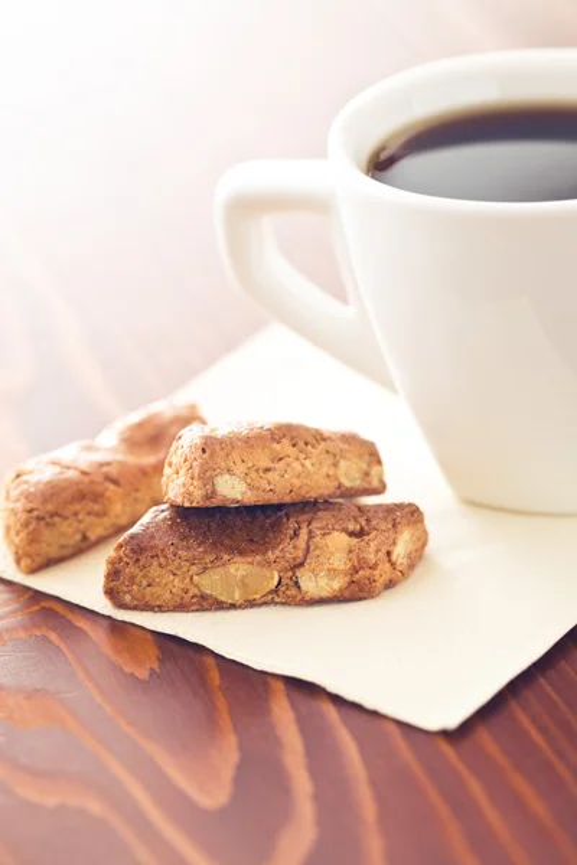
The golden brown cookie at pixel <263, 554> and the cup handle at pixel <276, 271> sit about 7.2 cm from each other.
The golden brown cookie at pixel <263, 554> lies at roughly 41.0 cm from the camera.
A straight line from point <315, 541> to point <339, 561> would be 0.6 cm long.
